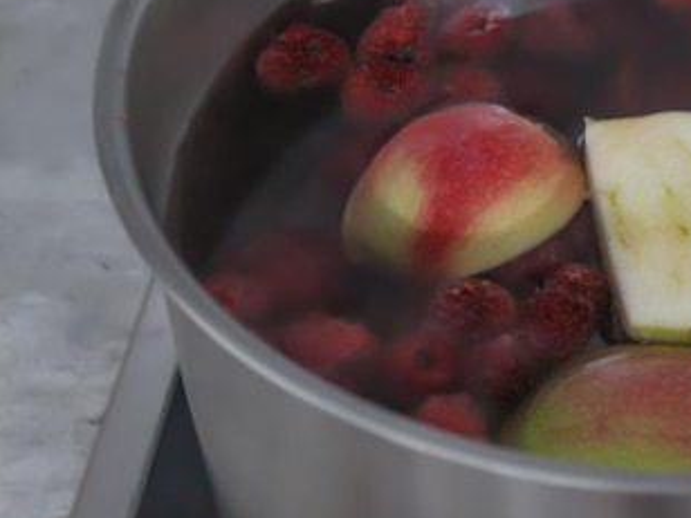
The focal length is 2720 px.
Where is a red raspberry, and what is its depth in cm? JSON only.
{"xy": [295, 270], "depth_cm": 58.2}
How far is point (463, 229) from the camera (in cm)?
58.6
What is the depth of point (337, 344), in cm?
56.0
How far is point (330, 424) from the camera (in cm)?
48.6
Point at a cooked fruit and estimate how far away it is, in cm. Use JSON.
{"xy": [658, 413], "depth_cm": 53.4}
